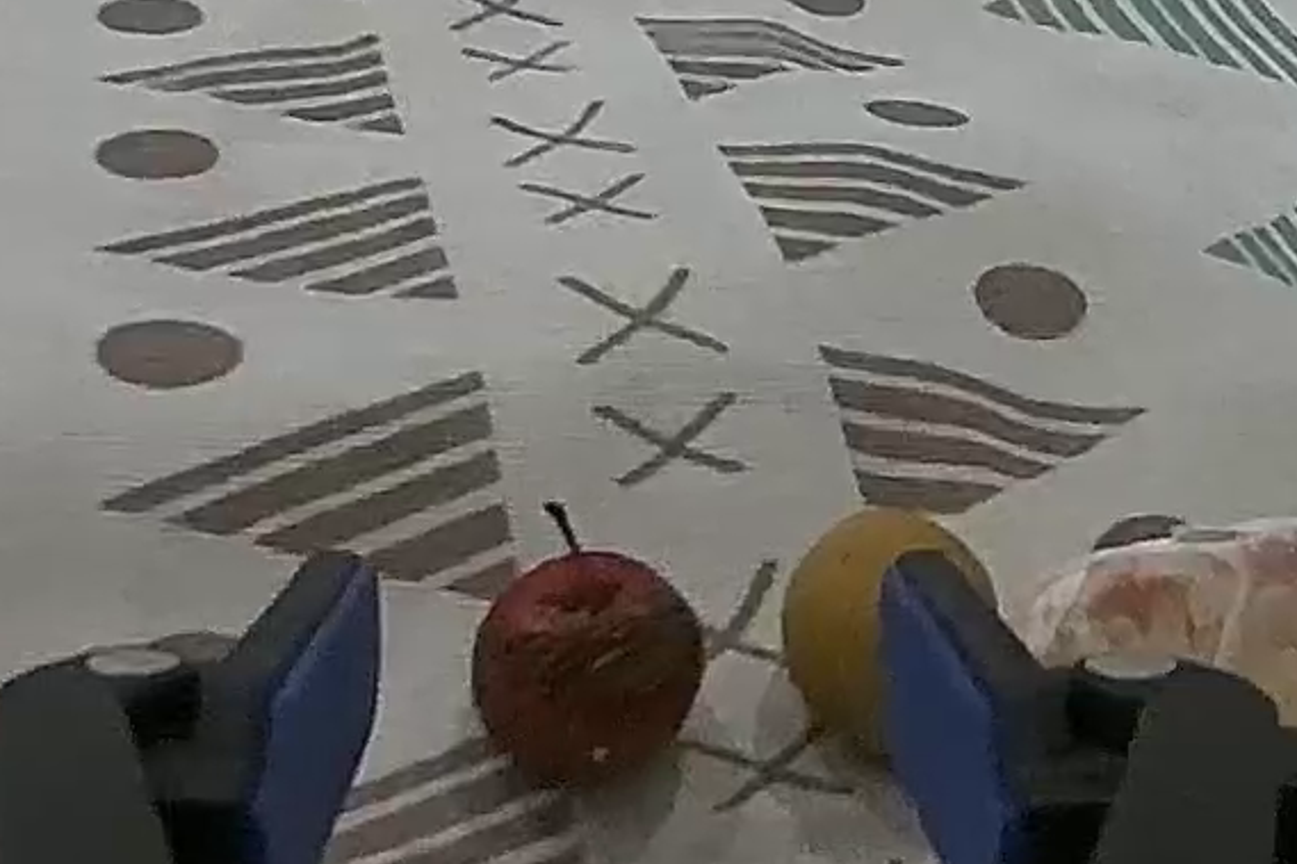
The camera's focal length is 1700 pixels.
Is the red apple's width bigger than 4.9cm?

No

What is the distance between the red apple located at (589, 666) and the patterned tablecloth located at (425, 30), measured point to point in centimetres? Digits only.

15.0

If I'm looking through this camera, how far away is the red apple in centimetres? Digits only.

17.5

